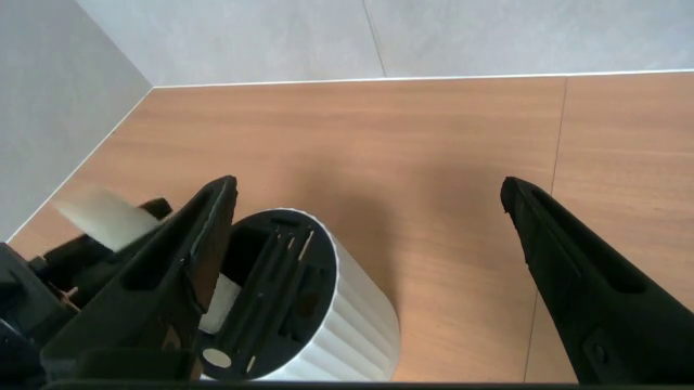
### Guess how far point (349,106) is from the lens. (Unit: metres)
approx. 0.690 m

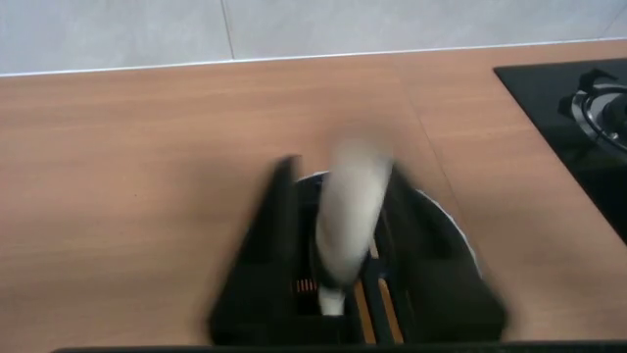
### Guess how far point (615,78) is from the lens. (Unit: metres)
approx. 0.607 m

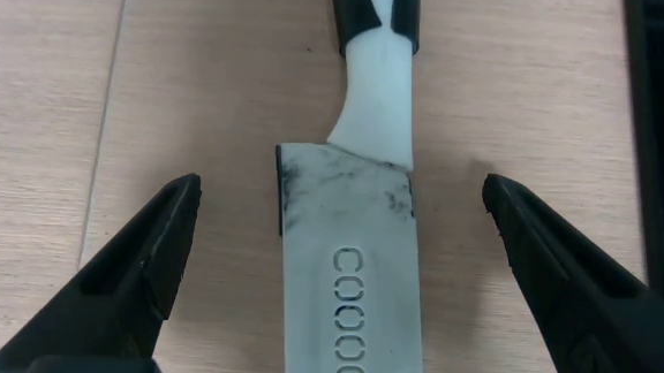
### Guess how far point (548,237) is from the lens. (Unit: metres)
approx. 0.102 m

